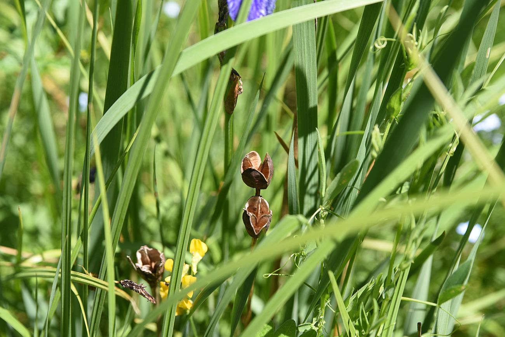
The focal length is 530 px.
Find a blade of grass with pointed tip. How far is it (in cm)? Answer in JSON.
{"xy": [234, 165], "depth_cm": 40.7}
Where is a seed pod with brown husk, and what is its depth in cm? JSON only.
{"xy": [256, 216], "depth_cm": 36.5}
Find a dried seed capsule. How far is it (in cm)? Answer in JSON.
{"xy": [232, 91], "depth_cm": 37.1}
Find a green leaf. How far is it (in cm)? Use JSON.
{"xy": [292, 182], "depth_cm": 37.4}
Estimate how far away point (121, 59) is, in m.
0.337
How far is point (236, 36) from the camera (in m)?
0.294
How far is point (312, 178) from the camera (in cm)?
39.9
